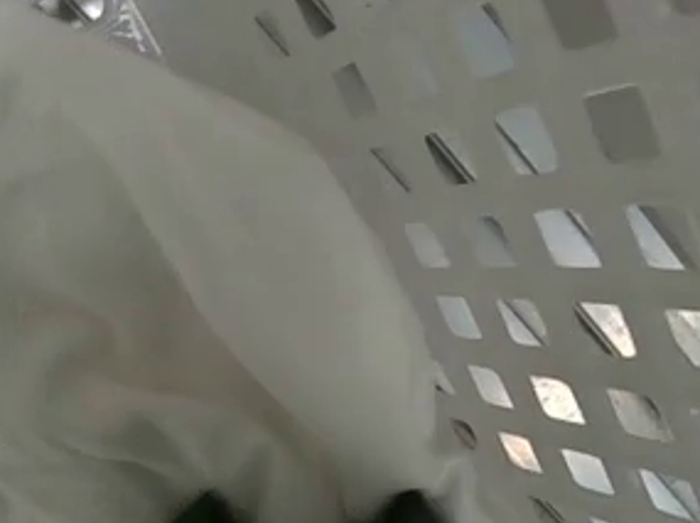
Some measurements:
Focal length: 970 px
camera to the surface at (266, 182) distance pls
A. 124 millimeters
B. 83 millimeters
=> A.
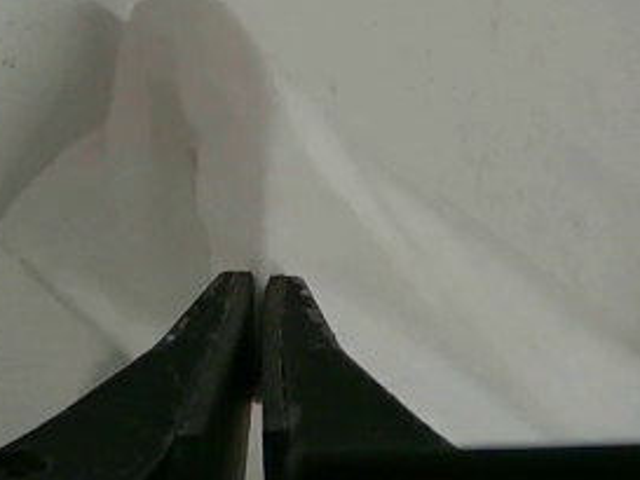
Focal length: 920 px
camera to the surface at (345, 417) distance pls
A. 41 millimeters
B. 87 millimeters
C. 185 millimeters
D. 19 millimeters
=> B.
